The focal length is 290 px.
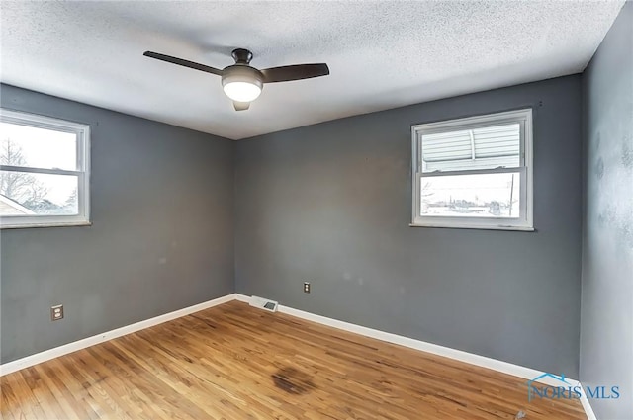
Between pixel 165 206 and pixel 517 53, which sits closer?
pixel 517 53

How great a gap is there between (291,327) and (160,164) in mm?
2513

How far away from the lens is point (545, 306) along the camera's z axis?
2.30 meters

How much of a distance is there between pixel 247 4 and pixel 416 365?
9.59ft

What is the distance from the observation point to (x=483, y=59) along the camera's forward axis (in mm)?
2027

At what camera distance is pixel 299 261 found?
3740mm

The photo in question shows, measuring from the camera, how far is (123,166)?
3.18 m

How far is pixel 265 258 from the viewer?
4.07m

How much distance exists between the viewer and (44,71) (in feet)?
7.23

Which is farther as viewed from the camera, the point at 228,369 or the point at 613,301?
the point at 228,369

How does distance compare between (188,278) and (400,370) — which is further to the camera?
(188,278)

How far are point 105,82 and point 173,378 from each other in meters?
2.50

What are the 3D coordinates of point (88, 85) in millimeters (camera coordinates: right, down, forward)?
(-1940, -1061, 2459)

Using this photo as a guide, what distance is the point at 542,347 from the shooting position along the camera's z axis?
2311mm

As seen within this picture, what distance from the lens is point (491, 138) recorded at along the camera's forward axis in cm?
256

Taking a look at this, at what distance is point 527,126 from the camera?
93.8 inches

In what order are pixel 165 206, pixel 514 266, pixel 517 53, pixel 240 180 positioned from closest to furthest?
pixel 517 53 < pixel 514 266 < pixel 165 206 < pixel 240 180

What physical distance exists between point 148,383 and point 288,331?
141cm

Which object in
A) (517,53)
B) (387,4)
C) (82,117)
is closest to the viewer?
(387,4)

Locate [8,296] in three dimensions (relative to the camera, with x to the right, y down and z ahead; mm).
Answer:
(-2616, 739, 2453)

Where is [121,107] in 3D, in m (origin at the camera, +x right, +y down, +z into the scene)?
(-2.02, -1.06, 2.99)

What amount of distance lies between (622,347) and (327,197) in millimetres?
2630

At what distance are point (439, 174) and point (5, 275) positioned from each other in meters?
3.94
